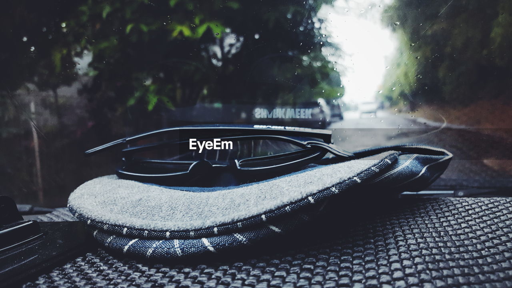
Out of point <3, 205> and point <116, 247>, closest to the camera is point <116, 247>.
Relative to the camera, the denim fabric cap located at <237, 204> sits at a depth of 6.0 inches.
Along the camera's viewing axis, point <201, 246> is 5.4 inches out.
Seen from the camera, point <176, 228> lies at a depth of 5.6 inches.
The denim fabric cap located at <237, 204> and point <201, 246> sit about 1.0 inches from each other.
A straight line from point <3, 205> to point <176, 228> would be 4.6 inches long.
